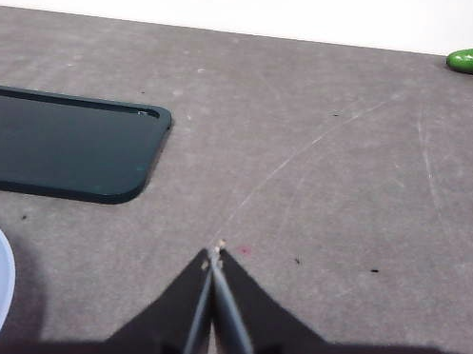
Lining my fingers up with the black tray near <20, 140> takes a sideways move of 170 mm left.
Only counting the approach direction, the black tray near <20, 140> is forward of the fingertip plane by 261 mm.
